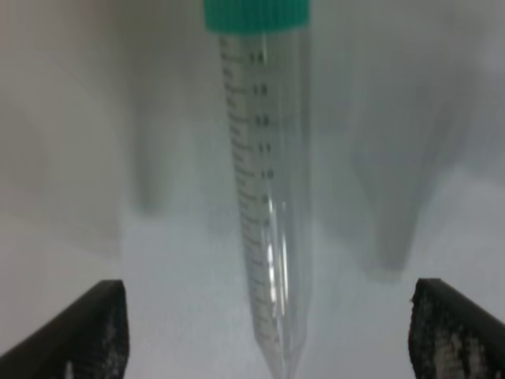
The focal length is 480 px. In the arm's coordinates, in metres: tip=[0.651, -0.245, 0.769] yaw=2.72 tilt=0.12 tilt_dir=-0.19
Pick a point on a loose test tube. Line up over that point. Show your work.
Loose test tube: pixel (264, 222)
Spot straight below the gripper: (268, 268)
Offset right in the picture ~ -0.001 m
Offset up in the picture ~ 0.015 m
Picture right, in the arm's axes = (cos(yaw), sin(yaw)) = (cos(2.72), sin(2.72)) = (-0.912, 0.409)
Picture up, in the arm's axes = (-sin(yaw), cos(yaw)) = (-0.409, -0.912)
Move = offset right * picture right + offset up * picture up = -0.001 * (-0.912, 0.409) + 0.015 * (-0.409, -0.912) = (-0.005, -0.014) m
New position = tip + move = (0.651, -0.245) + (-0.005, -0.014) = (0.646, -0.259) m
Distance to move = sqrt((-0.005)**2 + (-0.014)**2) = 0.015 m
Lined up already (within 0.02 m)? 0.015 < 0.02, so yes
